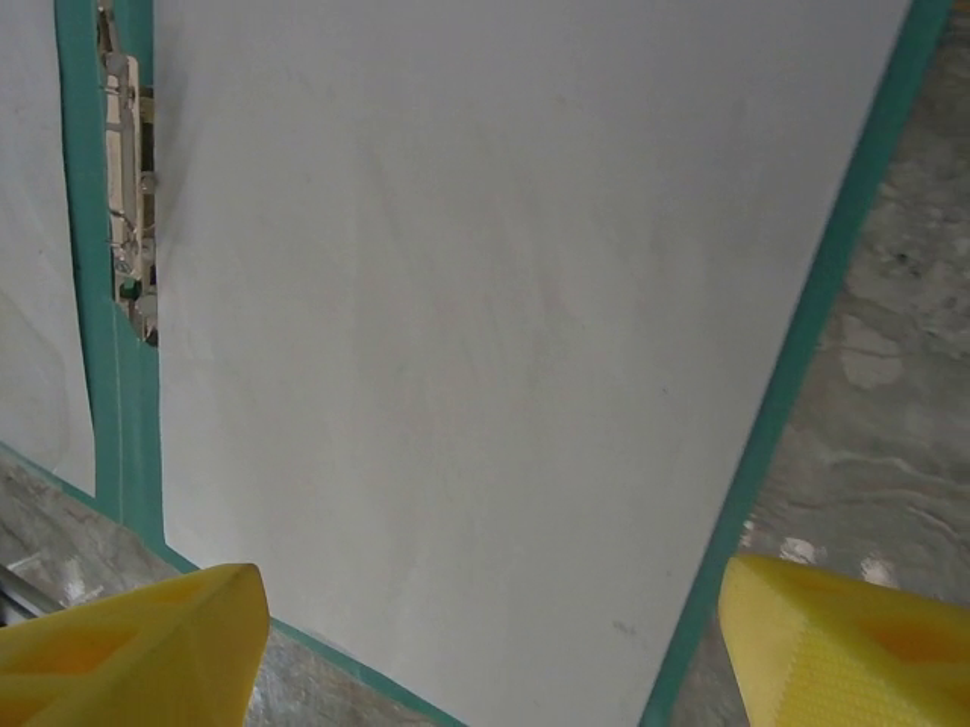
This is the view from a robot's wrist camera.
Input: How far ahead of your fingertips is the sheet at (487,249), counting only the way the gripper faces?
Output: Approximately 9.3 centimeters.
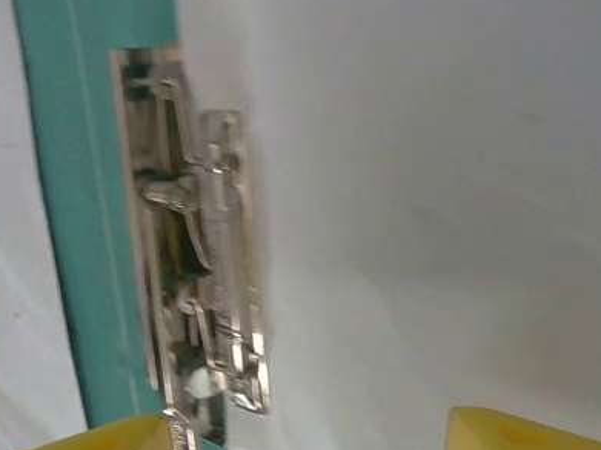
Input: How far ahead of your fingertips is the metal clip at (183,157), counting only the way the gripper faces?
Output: Approximately 5.6 centimeters.
